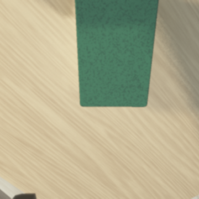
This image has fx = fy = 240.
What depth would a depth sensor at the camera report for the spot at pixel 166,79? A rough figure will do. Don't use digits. twenty-three centimetres
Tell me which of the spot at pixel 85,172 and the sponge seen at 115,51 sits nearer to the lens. the sponge seen at 115,51
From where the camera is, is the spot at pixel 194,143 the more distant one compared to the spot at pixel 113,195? no
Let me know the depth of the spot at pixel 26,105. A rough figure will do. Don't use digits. twenty-five centimetres
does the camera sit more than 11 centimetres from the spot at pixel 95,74 yes
